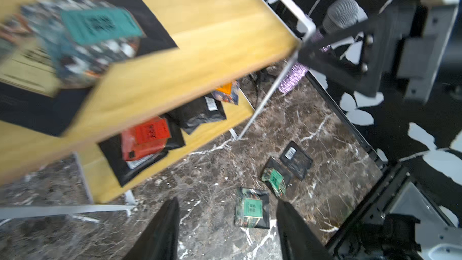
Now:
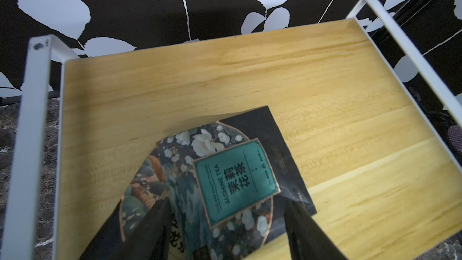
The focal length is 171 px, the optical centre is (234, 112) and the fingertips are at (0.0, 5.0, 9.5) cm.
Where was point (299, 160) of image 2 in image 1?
[163, 20]
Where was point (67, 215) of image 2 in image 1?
out of view
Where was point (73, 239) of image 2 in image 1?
out of view
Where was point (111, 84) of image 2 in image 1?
out of view
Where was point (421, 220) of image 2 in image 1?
[256, 49]
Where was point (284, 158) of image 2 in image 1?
[149, 17]
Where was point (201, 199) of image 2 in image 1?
[66, 31]
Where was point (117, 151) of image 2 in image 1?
out of view
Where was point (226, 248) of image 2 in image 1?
[91, 59]
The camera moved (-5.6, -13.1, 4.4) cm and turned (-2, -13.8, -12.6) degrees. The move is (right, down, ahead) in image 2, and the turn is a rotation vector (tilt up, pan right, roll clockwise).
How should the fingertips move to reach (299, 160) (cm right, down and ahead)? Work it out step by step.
Match in image 1: (163, 20)
Lens distortion: small
Without the rotation = (163, 20) rotated by (2, 13.8, 12.6) degrees = (228, 9)
Disparity in y = 9 − 160 = -151 px
Pixels from centre = 9 − 112 = -103 px
Depth = (focal length × move down − pixels from centre × move ahead) ÷ disparity = (171 × (-13.1) − (-103) × 4.4) ÷ (-151) = (-2240.1 − (-453.2)) ÷ (-151) = -1786.9 ÷ (-151) = 11.8 cm
Right of the camera ≈ 4.5 cm
Down from the camera ≈ 3.1 cm
Offset = (right, down, depth) − fingertips = (4.5, 3.1, 11.8) − (0.0, 5.0, 9.5) = (4.5, -1.9, 2.3) cm
Between the fingers? no
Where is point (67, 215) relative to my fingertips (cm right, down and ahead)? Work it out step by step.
Match in image 1: out of view, so can't triangulate
Estimated depth ≈ 9.9 cm
Right of the camera ≈ -9.8 cm
Down from the camera ≈ 5.6 cm
Offset = (right, down, depth) − fingertips = (-9.8, 5.6, 9.9) − (0.0, 5.0, 9.5) = (-9.8, 0.6, 0.4) cm
Between the fingers? no
